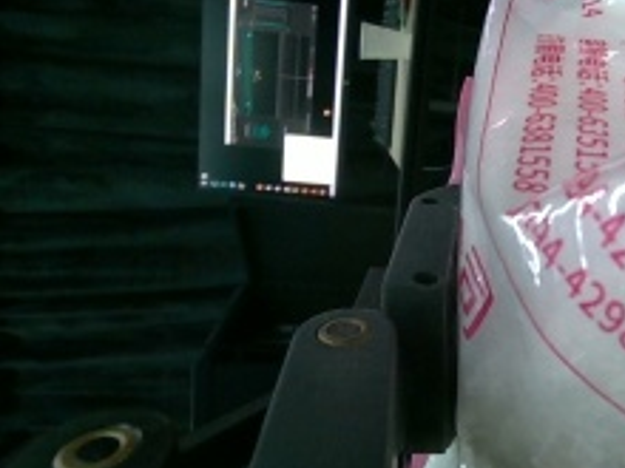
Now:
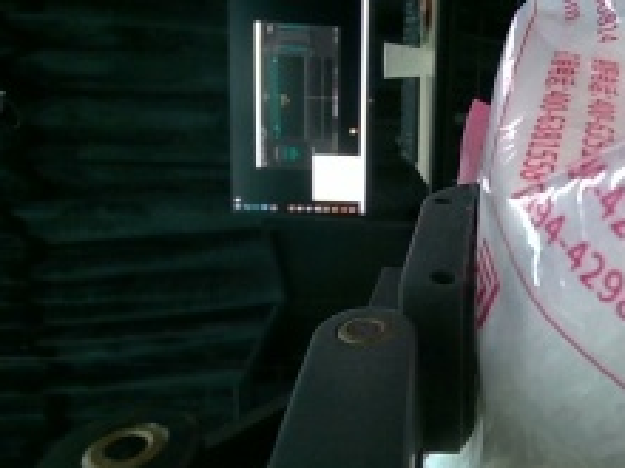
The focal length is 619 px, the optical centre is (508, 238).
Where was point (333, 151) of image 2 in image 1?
[305, 132]
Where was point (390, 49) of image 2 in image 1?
[368, 30]
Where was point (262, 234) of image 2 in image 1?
[229, 212]
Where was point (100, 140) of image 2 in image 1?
[63, 108]
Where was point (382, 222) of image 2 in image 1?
[352, 206]
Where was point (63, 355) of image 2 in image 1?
[14, 329]
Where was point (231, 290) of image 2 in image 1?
[194, 269]
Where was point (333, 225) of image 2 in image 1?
[302, 206]
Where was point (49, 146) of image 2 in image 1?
[8, 110]
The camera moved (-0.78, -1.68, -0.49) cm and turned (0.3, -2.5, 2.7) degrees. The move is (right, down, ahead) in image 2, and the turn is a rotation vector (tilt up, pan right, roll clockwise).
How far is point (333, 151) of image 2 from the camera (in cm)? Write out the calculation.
Match in image 1: (305, 132)
Lens distortion: small
Corrected for the turn = (305, 132) rotated by (-0.3, 2.5, -2.7) degrees = (330, 146)
Shift in y = 146 - 151 = -5 px, too small to triangulate
Estimated depth ≈ 190.7 cm
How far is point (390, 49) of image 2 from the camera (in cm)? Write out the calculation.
Match in image 1: (368, 30)
Lens distortion: small
Corrected for the turn = (368, 30) rotated by (-0.3, 2.5, -2.7) degrees = (387, 42)
Shift in y = 42 - 49 = -7 px, too small to triangulate
Estimated depth ≈ 153.2 cm
